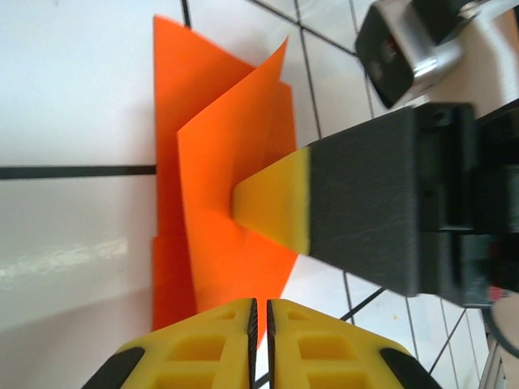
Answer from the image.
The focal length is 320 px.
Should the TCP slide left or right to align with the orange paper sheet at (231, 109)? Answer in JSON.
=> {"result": "left"}
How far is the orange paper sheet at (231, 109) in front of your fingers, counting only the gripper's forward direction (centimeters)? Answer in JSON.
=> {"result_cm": 7.9}
